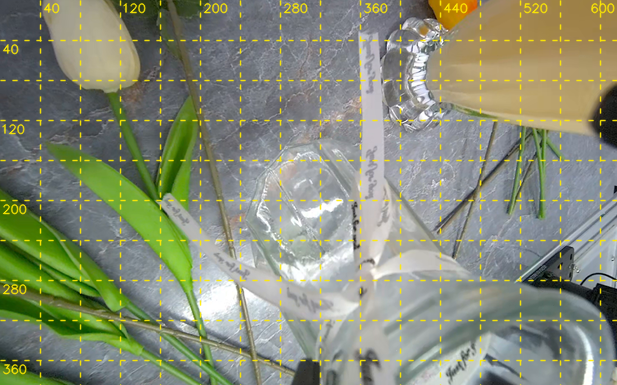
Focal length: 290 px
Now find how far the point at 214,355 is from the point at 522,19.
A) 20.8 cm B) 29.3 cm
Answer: B
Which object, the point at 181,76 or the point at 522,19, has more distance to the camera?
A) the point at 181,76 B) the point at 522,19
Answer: A
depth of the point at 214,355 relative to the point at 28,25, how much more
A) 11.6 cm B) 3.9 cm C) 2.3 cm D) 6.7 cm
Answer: D
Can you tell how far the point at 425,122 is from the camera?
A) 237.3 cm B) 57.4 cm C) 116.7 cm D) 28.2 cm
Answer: D
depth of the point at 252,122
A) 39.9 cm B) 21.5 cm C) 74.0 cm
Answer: B
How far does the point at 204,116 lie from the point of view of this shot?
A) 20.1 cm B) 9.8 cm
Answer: A
